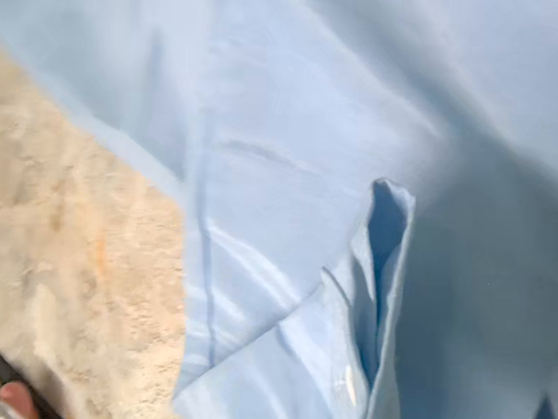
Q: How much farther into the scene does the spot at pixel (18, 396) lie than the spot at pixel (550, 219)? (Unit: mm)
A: 155
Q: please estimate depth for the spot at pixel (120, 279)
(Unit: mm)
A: 284
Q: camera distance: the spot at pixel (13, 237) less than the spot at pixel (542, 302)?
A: No.
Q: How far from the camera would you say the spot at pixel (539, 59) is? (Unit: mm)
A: 148
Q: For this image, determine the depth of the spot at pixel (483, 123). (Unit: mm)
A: 160
